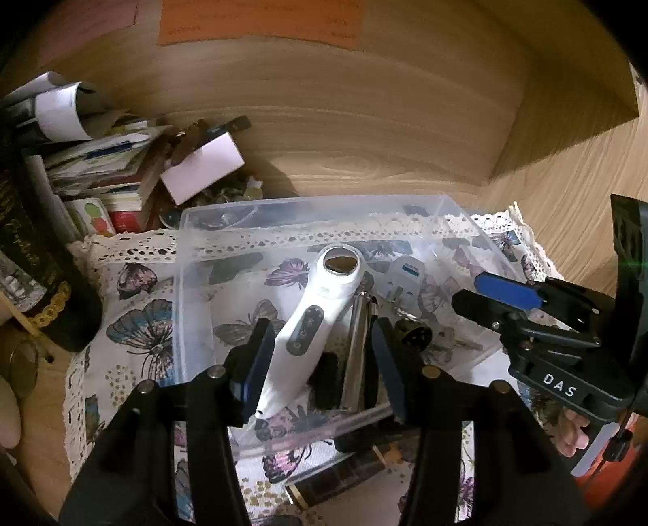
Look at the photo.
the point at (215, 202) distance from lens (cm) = 20.8
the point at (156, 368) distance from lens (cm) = 13.8
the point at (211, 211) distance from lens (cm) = 16.8
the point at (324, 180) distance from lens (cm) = 31.2
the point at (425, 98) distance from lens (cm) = 25.1
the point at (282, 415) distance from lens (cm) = 14.1
